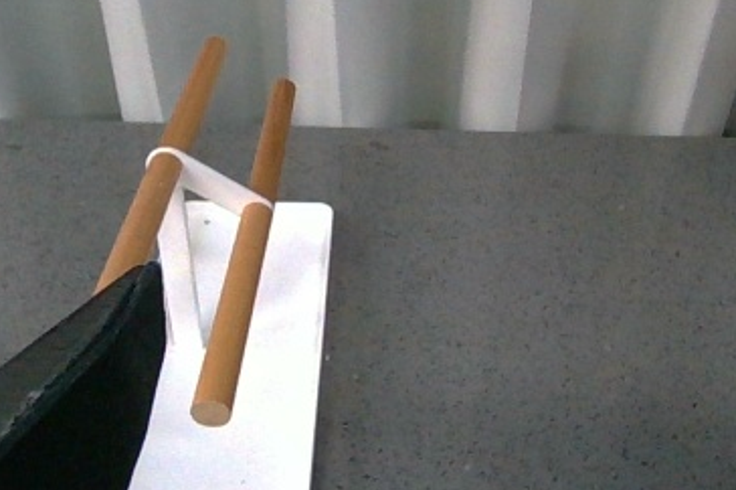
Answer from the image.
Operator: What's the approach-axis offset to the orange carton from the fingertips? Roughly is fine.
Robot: The camera can't see the orange carton from here.
Operator: Give a pixel on the white stand, and its distance along the optical axis in mm.
Robot: <245, 444>, 400 mm
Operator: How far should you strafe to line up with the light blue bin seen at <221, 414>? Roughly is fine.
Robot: There isn't a light blue bin in this view.
